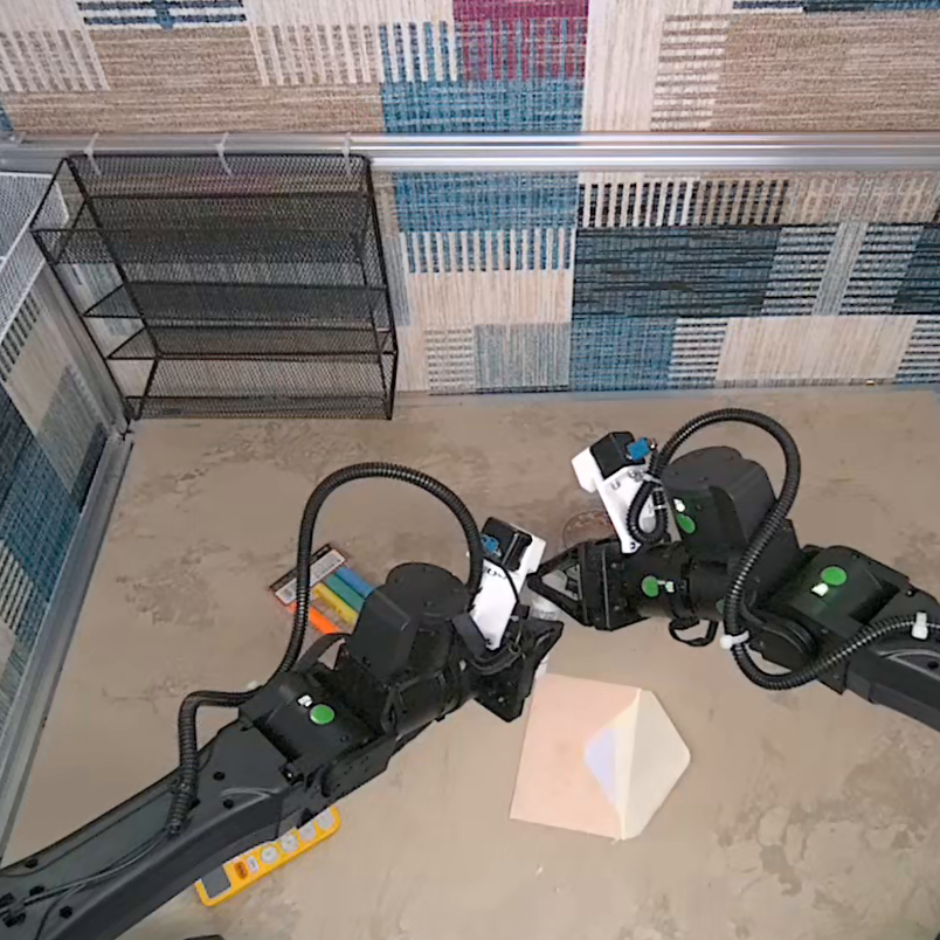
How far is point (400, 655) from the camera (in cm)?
57.1
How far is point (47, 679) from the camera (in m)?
0.998
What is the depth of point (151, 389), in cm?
113.4
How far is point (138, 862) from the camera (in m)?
0.466
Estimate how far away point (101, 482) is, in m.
1.206
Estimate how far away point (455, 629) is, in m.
0.580
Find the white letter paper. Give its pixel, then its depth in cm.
(609, 752), 91.5 cm
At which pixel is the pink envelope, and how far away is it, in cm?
(599, 759), 91.0 cm
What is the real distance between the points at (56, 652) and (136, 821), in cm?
62.0
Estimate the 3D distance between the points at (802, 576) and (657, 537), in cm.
12.4
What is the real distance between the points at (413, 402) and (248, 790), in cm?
80.6
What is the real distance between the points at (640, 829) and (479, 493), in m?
0.451
